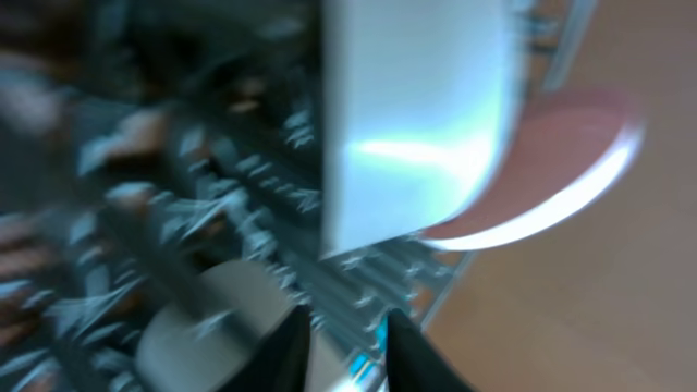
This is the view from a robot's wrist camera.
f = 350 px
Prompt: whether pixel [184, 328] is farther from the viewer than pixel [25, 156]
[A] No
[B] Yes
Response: [B] Yes

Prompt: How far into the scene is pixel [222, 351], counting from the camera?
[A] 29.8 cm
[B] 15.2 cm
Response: [B] 15.2 cm

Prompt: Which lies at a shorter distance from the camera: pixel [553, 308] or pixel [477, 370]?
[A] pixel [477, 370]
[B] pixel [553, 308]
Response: [B] pixel [553, 308]

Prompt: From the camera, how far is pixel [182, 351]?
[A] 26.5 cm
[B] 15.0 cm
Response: [B] 15.0 cm

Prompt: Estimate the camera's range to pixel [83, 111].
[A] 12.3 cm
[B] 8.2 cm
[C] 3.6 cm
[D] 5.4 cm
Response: [A] 12.3 cm

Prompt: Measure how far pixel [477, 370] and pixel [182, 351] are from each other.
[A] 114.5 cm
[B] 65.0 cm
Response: [A] 114.5 cm

